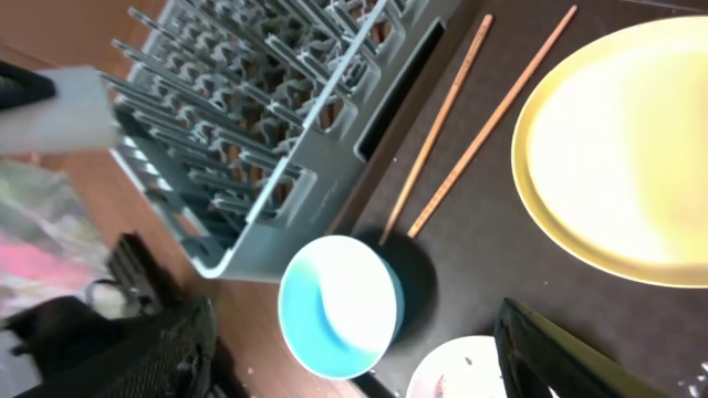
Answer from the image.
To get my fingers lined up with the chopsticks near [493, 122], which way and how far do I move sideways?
Right: 12.3cm
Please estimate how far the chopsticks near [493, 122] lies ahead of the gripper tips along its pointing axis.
Approximately 24.1cm
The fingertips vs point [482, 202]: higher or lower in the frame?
Lower
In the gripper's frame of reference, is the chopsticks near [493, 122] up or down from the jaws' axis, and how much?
Up: 0.1cm
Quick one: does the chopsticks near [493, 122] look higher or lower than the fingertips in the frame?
Higher
